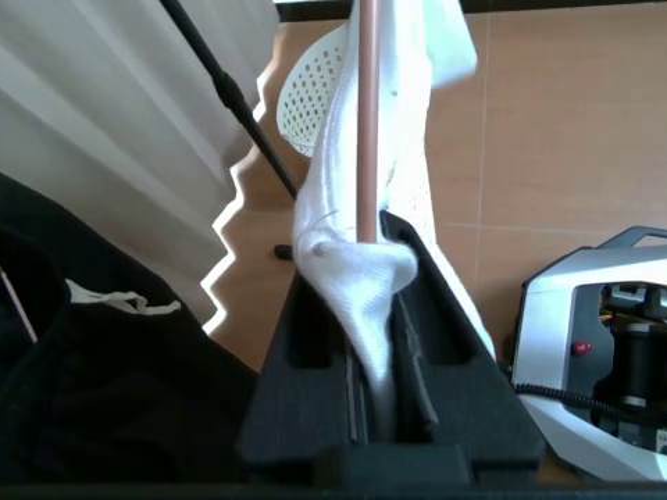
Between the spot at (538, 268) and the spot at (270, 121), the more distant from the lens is the spot at (270, 121).
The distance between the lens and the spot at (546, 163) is 1.35 meters.
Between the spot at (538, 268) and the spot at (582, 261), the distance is 0.25 meters.
